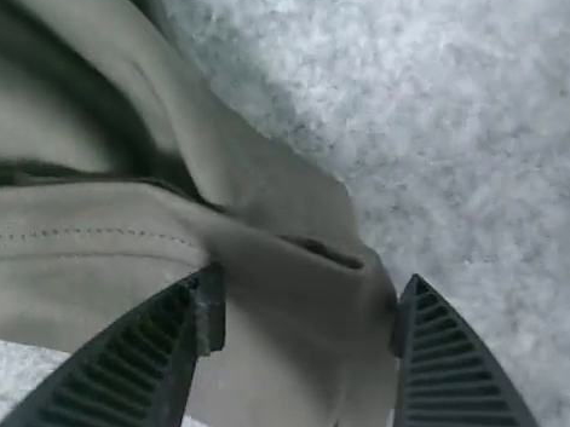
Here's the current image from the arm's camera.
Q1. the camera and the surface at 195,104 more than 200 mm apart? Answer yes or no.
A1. No

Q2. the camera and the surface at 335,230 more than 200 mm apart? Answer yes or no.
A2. No

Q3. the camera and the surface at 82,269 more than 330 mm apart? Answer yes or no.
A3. No

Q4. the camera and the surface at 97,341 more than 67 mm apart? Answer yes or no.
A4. Yes

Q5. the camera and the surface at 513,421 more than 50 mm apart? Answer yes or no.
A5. Yes

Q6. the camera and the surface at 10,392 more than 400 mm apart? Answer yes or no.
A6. No

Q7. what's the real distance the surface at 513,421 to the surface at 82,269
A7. 107 mm or so.

